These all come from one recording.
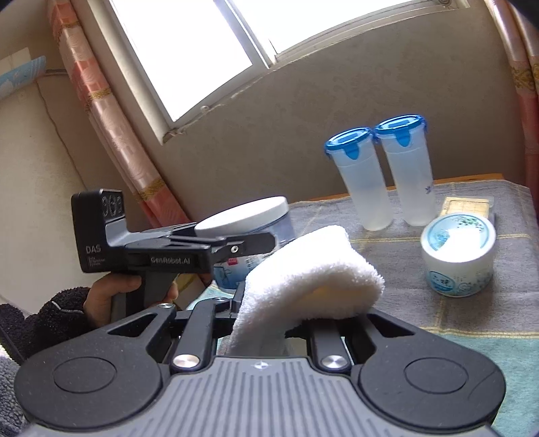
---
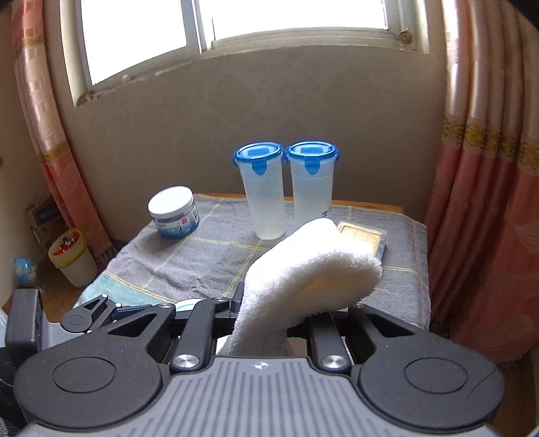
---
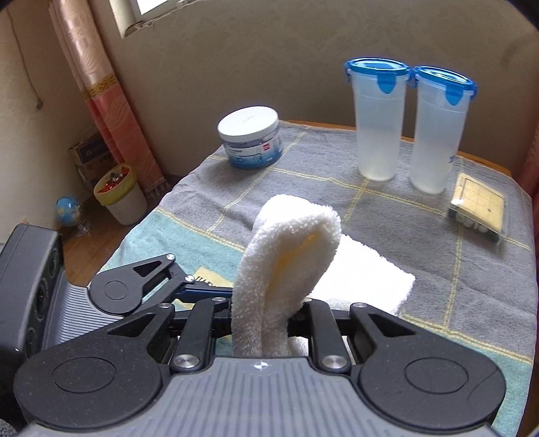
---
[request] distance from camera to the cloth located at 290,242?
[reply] ~85 mm.
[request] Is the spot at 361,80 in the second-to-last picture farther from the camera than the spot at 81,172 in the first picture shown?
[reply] No.
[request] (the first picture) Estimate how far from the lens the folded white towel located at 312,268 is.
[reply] ~78 mm.
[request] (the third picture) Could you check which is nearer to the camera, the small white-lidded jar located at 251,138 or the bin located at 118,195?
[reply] The small white-lidded jar.
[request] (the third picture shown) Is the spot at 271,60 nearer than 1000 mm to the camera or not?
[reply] Yes.
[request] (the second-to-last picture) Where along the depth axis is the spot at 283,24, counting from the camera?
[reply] ~629 mm.
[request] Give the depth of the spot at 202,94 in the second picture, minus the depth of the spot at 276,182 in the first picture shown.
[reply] -257 mm.
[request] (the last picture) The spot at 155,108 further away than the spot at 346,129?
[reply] Yes.
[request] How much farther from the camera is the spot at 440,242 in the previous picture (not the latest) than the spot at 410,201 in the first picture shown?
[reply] 222 mm.
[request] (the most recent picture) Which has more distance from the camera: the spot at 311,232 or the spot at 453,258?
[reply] The spot at 453,258.
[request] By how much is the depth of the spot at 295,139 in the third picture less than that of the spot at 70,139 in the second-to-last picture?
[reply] 554 mm.
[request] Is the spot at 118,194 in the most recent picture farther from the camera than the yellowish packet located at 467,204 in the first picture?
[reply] Yes.
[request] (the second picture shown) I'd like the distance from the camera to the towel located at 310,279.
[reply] ~79 mm.
